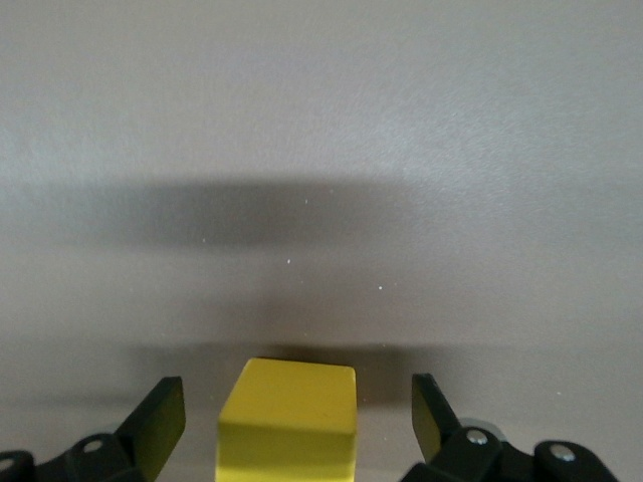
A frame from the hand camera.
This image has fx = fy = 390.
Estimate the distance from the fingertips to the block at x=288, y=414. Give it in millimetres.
25 millimetres

